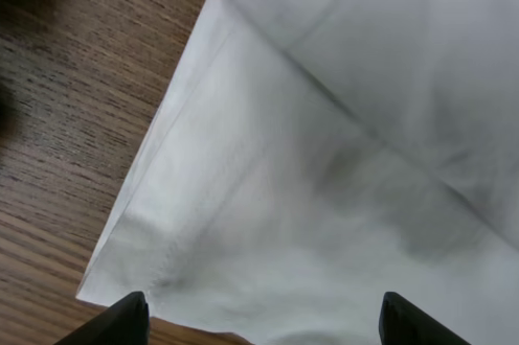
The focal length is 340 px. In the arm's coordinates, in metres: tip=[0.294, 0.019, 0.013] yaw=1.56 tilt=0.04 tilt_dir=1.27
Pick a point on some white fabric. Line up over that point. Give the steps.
White fabric: at (356, 111)
Where the gripper would land: (261, 251)
Error right in the image: about 0.026 m
Error up in the image: about 0.049 m
Image right, in the arm's axes = (cos(yaw), sin(yaw)) = (cos(1.56), sin(1.56)) = (0.011, 1.000)
Image up, in the arm's axes = (-sin(yaw), cos(yaw)) = (-1.000, 0.011)
Move = error right * image right + error up * image up = 0.026 * (0.011, 1.000) + 0.049 * (-1.000, 0.011) = (-0.049, 0.027) m
Target = tip + move = (0.294, 0.019) + (-0.049, 0.027) = (0.245, 0.046) m
Distance to move = sqrt((-0.049)^2 + 0.027^2) = 0.056 m
Lined up before the move (within 0.02 m)? 0.056 >= 0.02, so no
